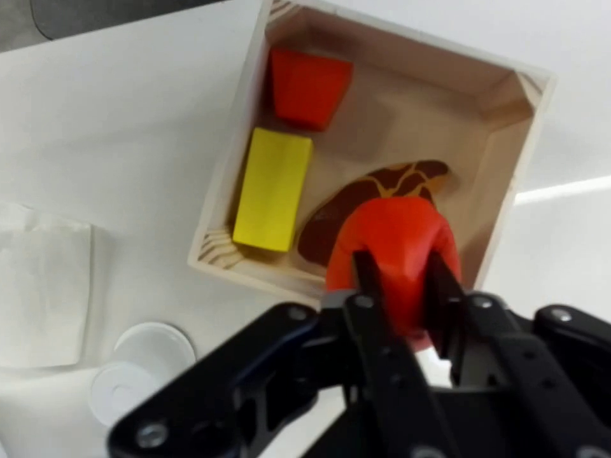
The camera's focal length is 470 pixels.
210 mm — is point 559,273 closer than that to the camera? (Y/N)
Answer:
N
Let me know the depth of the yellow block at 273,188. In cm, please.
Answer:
around 23.4 cm
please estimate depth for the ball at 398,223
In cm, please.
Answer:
around 16.5 cm
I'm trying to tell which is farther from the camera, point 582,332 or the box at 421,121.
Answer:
the box at 421,121
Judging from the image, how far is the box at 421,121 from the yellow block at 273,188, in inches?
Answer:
around 3.6 in
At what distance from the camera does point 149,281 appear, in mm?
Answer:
around 280 mm
